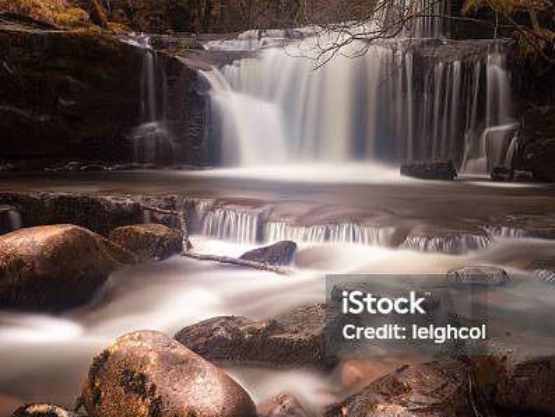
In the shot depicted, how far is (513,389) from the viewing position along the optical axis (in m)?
2.49

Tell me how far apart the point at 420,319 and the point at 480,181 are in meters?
7.30

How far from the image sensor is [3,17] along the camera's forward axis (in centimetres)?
1020

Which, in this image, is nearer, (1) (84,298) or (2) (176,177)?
(1) (84,298)

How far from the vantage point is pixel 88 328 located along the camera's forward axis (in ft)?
13.3

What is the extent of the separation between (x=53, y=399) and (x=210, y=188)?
18.5 feet

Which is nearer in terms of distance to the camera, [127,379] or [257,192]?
[127,379]

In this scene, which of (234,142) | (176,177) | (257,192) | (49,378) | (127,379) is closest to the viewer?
(127,379)

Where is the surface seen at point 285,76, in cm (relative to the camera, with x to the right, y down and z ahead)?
(19, -319, 1299)

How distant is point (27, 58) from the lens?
31.6 ft

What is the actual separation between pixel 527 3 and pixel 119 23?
12.6 metres

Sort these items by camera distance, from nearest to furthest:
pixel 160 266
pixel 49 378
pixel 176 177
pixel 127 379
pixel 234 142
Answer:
1. pixel 127 379
2. pixel 49 378
3. pixel 160 266
4. pixel 176 177
5. pixel 234 142

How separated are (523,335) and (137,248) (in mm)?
3851

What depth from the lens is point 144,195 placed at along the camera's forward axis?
23.1ft

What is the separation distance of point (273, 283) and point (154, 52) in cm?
779

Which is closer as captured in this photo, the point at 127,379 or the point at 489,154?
the point at 127,379

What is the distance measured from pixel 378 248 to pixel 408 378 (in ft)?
10.6

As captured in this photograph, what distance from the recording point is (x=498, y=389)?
8.32 ft

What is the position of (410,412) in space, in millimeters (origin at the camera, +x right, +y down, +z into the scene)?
(604, 929, 2451)

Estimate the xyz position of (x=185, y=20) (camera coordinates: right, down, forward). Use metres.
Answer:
(-3.45, -7.01, 19.87)

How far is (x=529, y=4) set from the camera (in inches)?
379

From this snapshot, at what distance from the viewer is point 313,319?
3.45m

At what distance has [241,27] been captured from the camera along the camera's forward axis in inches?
785
